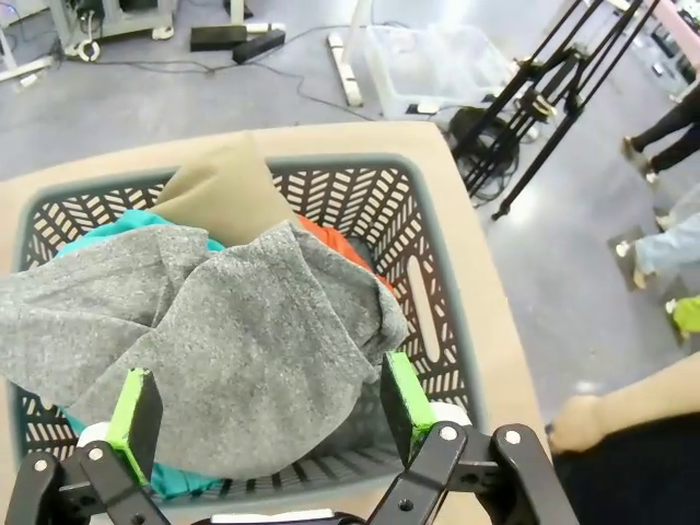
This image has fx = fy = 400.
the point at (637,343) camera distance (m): 1.10
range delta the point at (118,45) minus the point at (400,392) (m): 1.38
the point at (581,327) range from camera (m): 1.14
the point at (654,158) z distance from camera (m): 1.41
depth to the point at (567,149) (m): 1.46
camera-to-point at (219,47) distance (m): 1.60
